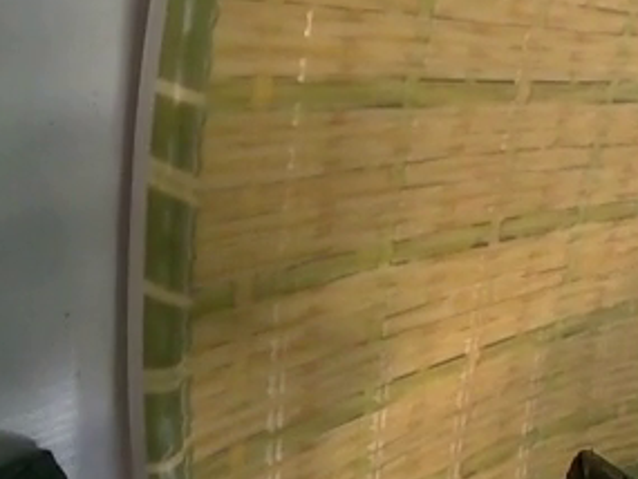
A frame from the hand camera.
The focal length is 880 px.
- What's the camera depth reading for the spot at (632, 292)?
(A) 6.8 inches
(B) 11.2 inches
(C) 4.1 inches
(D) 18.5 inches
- B
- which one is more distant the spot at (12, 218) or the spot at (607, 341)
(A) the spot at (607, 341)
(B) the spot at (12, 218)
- A
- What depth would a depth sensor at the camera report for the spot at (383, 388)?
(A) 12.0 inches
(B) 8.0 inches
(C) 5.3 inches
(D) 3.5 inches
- B
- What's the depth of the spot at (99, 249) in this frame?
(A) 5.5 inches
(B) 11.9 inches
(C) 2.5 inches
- A
